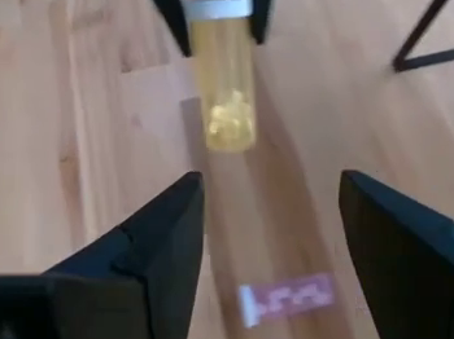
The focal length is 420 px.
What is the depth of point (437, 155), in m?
0.346
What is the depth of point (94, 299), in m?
0.044
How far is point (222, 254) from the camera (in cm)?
31.0
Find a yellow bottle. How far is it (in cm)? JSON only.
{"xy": [218, 13], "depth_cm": 15.6}
